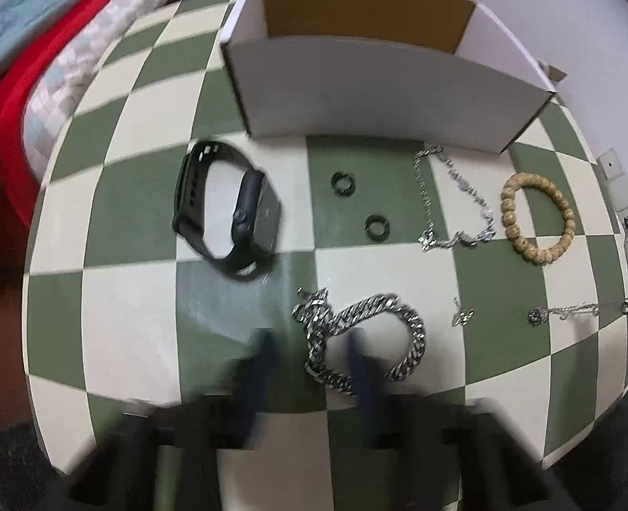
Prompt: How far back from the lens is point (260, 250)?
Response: By my estimate, point (260, 250) is 11.8 centimeters from the camera.

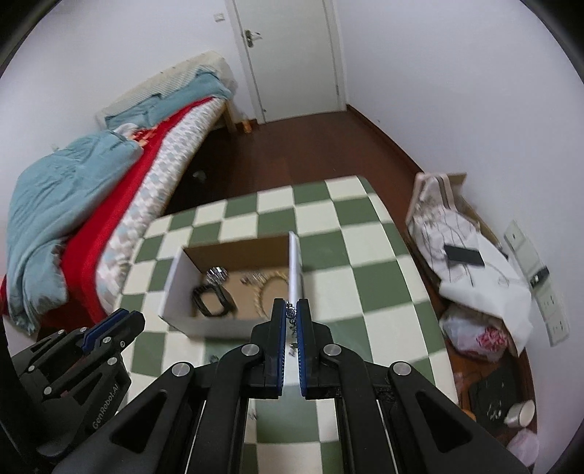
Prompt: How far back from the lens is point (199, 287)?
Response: By my estimate, point (199, 287) is 33.1 centimeters from the camera.

